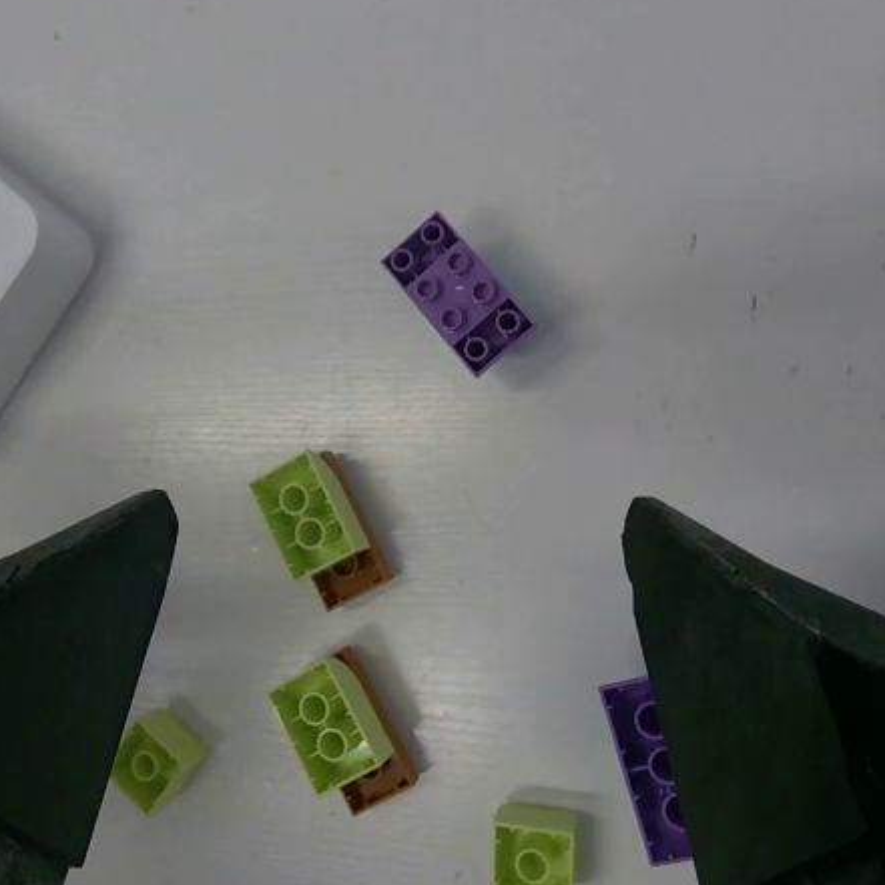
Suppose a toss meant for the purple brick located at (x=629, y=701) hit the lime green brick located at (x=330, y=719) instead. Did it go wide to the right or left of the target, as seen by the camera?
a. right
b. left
b

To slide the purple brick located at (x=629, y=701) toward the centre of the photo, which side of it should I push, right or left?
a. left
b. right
b

